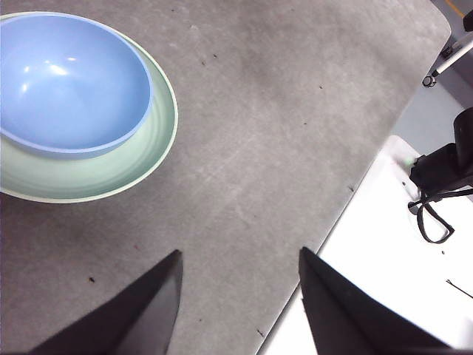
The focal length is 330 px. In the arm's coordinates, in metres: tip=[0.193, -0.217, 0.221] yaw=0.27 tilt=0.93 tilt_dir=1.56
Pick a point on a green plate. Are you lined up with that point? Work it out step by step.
Green plate: at (30, 177)
Spot straight below the gripper: (161, 322)
Error right in the picture ≈ -0.116 m
Error up in the picture ≈ 0.092 m
Picture right, in the arm's axes = (cos(yaw), sin(yaw)) = (cos(0.27), sin(0.27)) = (0.964, 0.267)
Picture up, in the arm's axes = (-sin(yaw), cos(yaw)) = (-0.267, 0.964)
Move = error right × picture right + error up × picture up = -0.116 × (0.964, 0.267) + 0.092 × (-0.267, 0.964) = (-0.136, 0.058) m
New position = tip + move = (0.193, -0.217) + (-0.136, 0.058) = (0.057, -0.159) m
Length of the move = √((-0.136)² + 0.058²) = 0.148 m
Lined up (within 0.02 m)? 0.148 ≥ 0.02, so no
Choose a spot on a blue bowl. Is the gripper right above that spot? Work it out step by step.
Blue bowl: at (76, 96)
Spot straight below the gripper: (161, 322)
Error right in the picture ≈ -0.104 m
Error up in the picture ≈ 0.186 m
Picture right, in the arm's axes = (cos(yaw), sin(yaw)) = (cos(0.27), sin(0.27)) = (0.964, 0.267)
Picture up, in the arm's axes = (-sin(yaw), cos(yaw)) = (-0.267, 0.964)
Move = error right × picture right + error up × picture up = -0.104 × (0.964, 0.267) + 0.186 × (-0.267, 0.964) = (-0.150, 0.152) m
New position = tip + move = (0.193, -0.217) + (-0.150, 0.152) = (0.043, -0.065) m
Length of the move = √((-0.150)² + 0.152²) = 0.214 m
Lined up (within 0.02 m)? 0.214 ≥ 0.02, so no
